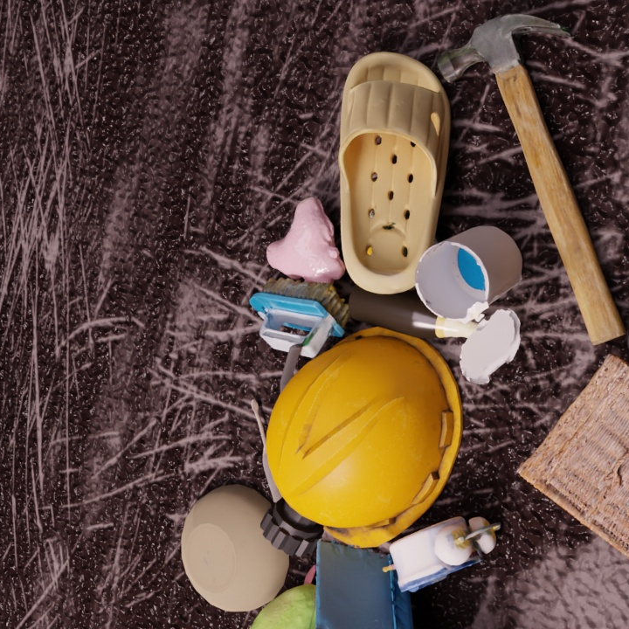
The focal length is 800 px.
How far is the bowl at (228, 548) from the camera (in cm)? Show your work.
Edges: (234, 484), (234, 612)
Actual size across the view: about 15.2 cm
Apparent size = 612 - 484 = 128 px
Distance from the camera = focal length * actual size / apparent size = 800 * 15.2 / 128 = 95.0 cm
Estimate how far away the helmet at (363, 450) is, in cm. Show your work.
Edges: (367, 328), (367, 547)
Actual size across the view: about 22.6 cm
Apparent size = 547 - 328 = 219 px
Distance from the camera = focal length * actual size / apparent size = 800 * 22.6 / 219 = 82.6 cm
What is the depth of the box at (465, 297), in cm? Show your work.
Edges: (477, 226), (477, 384)
Actual size across the view: about 14.7 cm
Apparent size = 384 - 226 = 158 px
Distance from the camera = focal length * actual size / apparent size = 800 * 14.7 / 158 = 74.4 cm
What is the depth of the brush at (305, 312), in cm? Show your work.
Edges: (250, 306), (348, 306)
Actual size across the view: about 10.7 cm
Apparent size = 348 - 250 = 98 px
Distance from the camera = focal length * actual size / apparent size = 800 * 10.7 / 98 = 87.3 cm
